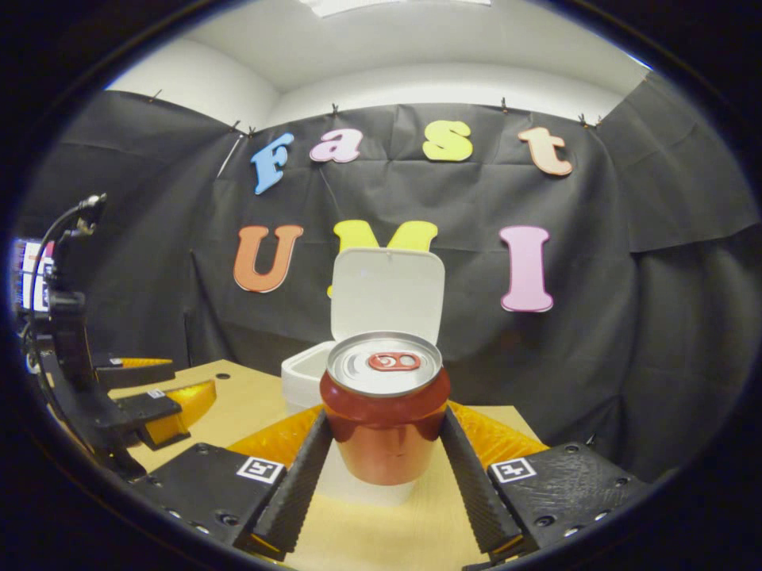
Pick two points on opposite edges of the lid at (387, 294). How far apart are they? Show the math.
Physical span ~ 19.1 cm
Edges: (332, 293), (443, 296)
Span in the image = sqrt((443 - 332)**2 + (296 - 293)**2) = 111 px
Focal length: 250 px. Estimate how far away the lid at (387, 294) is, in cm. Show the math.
Distance = focal length * physical span / span in the image = 250 * 19.1 / 111 = 43.0 cm
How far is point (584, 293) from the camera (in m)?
0.632
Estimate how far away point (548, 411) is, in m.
0.656
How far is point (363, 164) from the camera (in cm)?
86.1
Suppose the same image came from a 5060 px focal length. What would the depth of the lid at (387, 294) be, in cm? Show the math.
Distance = focal length * physical span / span in the image = 5060 * 19.1 / 111 = 870.7 cm
